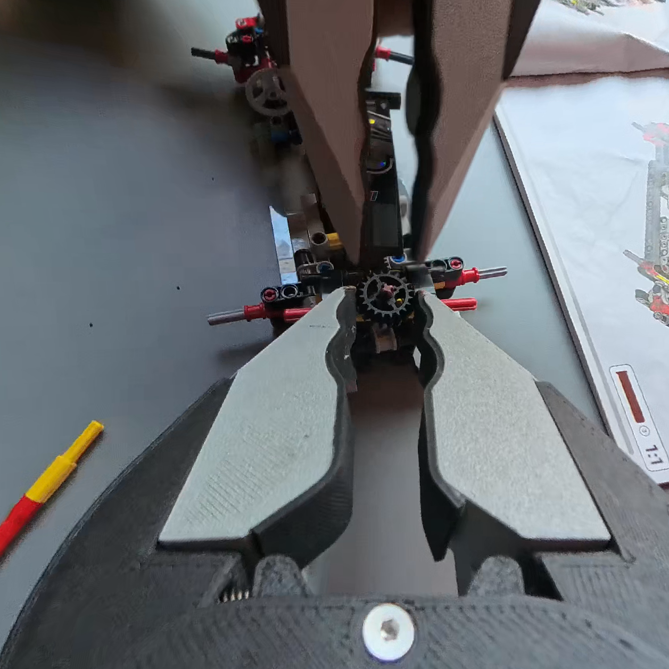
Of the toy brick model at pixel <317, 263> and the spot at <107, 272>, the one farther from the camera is the spot at <107, 272>.
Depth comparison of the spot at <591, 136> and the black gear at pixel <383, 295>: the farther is the spot at <591, 136>.
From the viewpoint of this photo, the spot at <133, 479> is 77 mm away.
